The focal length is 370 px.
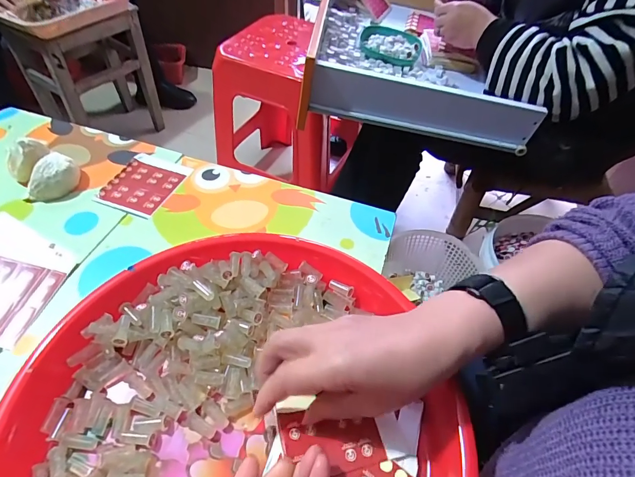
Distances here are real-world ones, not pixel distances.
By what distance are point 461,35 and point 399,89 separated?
0.770 ft

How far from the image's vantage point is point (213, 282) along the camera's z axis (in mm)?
349

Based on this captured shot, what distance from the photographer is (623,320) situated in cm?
18.5

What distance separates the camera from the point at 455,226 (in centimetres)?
103.2

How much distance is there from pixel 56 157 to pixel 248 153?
40.47 inches

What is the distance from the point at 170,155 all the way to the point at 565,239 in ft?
1.551

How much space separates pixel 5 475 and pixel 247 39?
945mm

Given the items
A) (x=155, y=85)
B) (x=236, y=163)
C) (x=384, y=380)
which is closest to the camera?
(x=384, y=380)

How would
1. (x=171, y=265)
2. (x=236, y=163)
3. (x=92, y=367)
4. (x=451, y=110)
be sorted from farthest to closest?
1. (x=236, y=163)
2. (x=451, y=110)
3. (x=171, y=265)
4. (x=92, y=367)

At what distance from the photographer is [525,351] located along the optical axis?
10.01 inches

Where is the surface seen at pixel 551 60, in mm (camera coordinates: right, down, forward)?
(366, -279, 582)

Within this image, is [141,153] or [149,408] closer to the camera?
[149,408]

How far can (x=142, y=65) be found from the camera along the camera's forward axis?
4.270ft

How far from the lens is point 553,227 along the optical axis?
1.051 feet

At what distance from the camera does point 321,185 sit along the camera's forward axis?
1.076 m

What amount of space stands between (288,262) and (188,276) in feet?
0.315

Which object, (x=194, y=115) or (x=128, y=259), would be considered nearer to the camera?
(x=128, y=259)

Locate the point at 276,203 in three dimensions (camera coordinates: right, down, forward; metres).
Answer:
(-0.051, -0.043, 0.459)

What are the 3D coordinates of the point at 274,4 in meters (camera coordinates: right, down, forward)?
(-0.189, -1.033, 1.641)

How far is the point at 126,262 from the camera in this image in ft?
1.298

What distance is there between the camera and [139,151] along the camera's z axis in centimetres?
51.2

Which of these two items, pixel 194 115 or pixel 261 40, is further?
pixel 194 115

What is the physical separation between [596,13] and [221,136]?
33.24 inches
